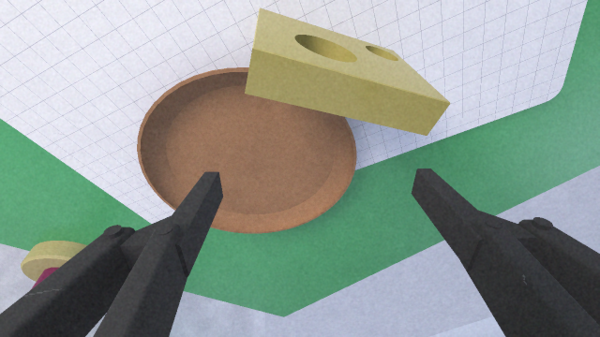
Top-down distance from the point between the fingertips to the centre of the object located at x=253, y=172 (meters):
0.097 m
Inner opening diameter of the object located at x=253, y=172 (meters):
0.197 m
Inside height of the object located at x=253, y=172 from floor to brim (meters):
0.014 m
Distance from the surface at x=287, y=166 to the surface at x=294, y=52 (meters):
0.154 m
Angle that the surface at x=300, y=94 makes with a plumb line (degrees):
90°
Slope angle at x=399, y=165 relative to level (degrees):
0°
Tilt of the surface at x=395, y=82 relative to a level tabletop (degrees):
89°
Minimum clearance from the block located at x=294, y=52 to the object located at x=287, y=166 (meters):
0.012 m
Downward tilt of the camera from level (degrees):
48°
